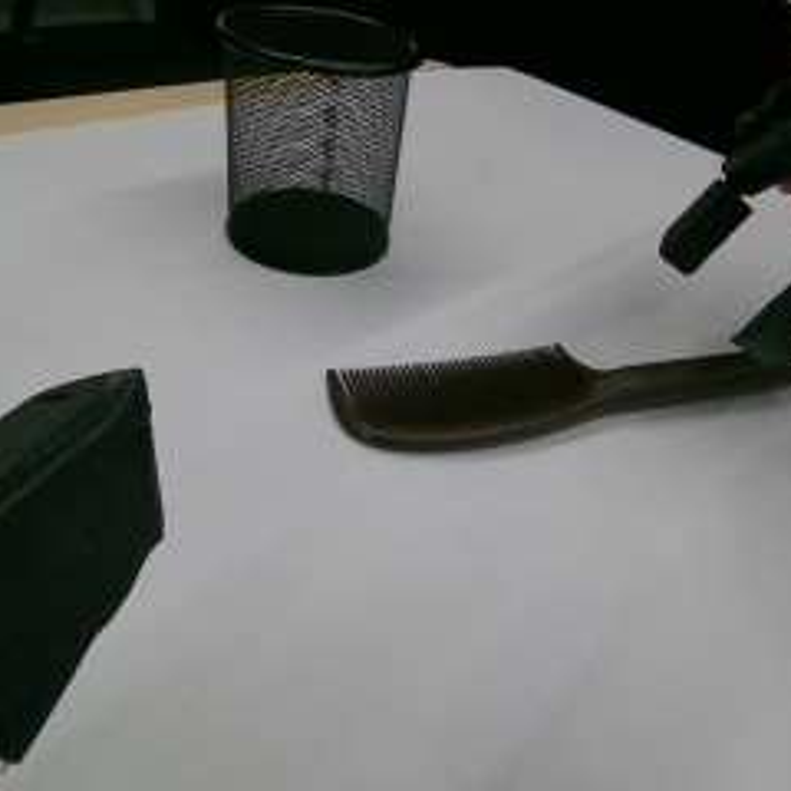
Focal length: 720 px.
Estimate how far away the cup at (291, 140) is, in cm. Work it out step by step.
Actual size ≈ 7.6 cm
Endpoints: (229, 140), (400, 140)
Apparent size = 400 - 229 = 171 px
Distance = focal length · actual size / apparent size = 720 · 7.6 / 171 = 32.0 cm
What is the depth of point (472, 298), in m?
0.355
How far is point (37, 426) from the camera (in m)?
0.073
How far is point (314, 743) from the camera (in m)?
0.178
